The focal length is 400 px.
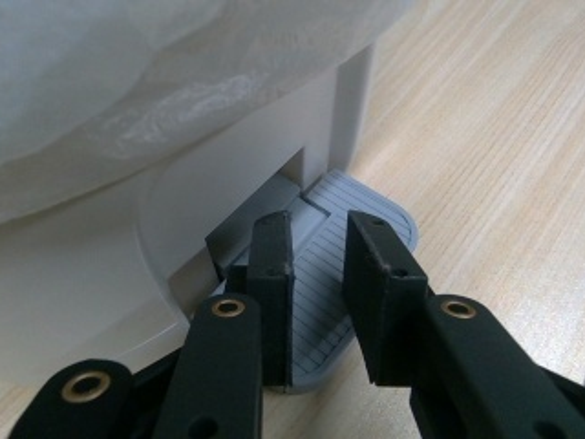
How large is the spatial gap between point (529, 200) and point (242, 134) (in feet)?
0.366

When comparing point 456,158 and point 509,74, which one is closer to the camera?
point 456,158

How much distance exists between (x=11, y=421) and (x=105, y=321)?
60mm

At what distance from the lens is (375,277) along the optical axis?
0.249ft

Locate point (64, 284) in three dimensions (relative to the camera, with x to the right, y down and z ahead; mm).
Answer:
(-41, 12, 70)

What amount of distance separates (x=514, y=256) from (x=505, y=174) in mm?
37

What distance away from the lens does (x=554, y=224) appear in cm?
13.5

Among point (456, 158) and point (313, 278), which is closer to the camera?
point (313, 278)

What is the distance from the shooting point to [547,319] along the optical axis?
0.116m

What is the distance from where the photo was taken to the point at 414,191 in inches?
5.77

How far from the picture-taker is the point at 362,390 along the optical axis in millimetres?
106

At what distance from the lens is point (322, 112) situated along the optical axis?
115 mm

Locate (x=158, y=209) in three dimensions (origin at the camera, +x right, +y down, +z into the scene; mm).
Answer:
(-25, -2, 73)

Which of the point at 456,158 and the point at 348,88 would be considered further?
the point at 456,158

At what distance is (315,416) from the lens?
0.103 m

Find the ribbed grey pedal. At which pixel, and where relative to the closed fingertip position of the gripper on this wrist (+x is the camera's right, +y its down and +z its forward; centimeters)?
[320, 282], offset (0.0, 0.9, -0.9)

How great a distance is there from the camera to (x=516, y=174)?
0.149 m
